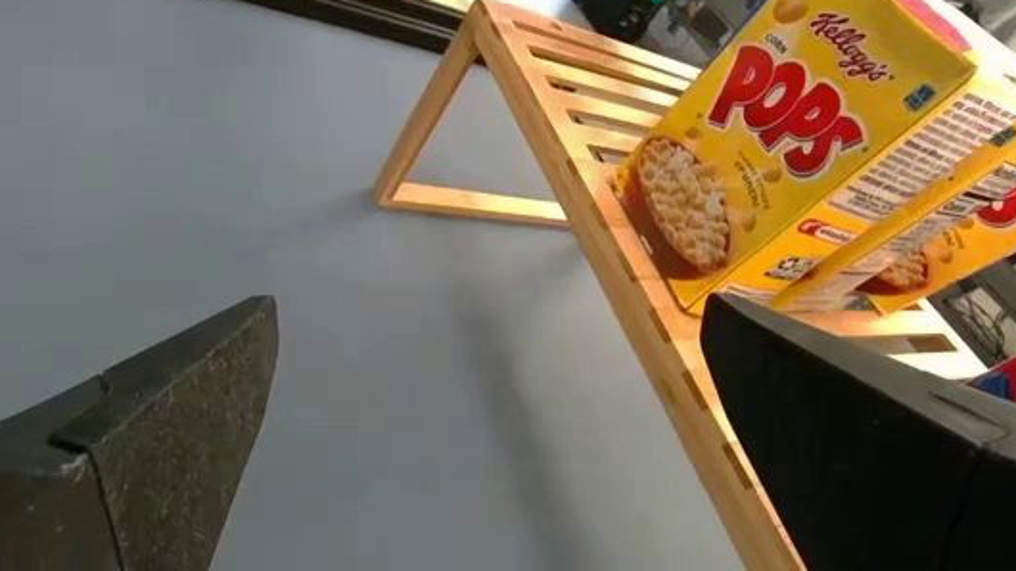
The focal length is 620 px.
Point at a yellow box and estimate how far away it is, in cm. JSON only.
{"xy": [861, 89], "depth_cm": 18.9}
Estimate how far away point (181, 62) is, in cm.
45.3
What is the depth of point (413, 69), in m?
0.61
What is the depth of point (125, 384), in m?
0.07
